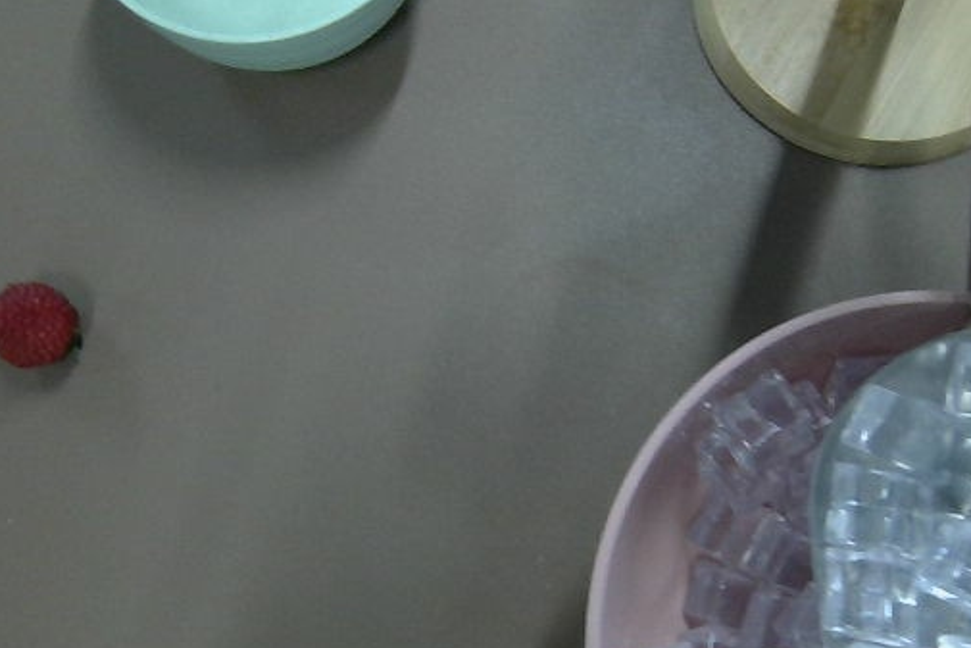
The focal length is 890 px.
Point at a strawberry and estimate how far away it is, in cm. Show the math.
Pixel: (33, 325)
Endpoints: (32, 281), (32, 368)
Size in the image = 368 - 281 = 87 px
Actual size ≈ 3.2 cm
Depth = focal length × actual size / size in the image = 890 × 3.2 / 87 = 32.7 cm
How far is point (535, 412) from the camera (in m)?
0.342
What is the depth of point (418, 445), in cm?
34.0
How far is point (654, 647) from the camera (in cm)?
29.7
